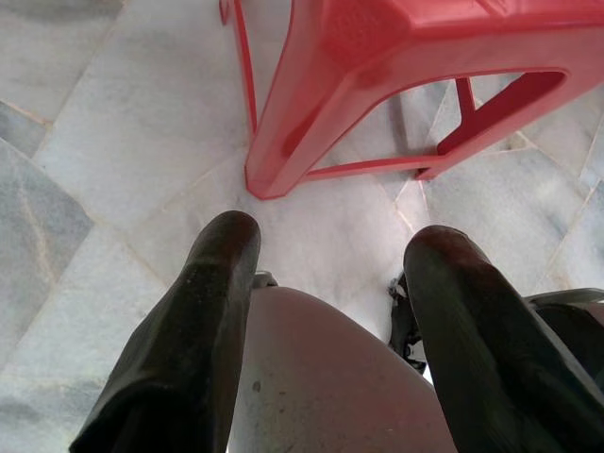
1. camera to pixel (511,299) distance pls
6.8cm
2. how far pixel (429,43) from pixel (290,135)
16.4cm
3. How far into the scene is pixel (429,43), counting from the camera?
20.7cm
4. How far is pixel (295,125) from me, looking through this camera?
32.5cm
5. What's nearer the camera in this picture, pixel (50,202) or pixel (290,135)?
pixel (290,135)
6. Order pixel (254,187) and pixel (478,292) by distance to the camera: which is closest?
pixel (478,292)
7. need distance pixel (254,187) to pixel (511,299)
53.0cm
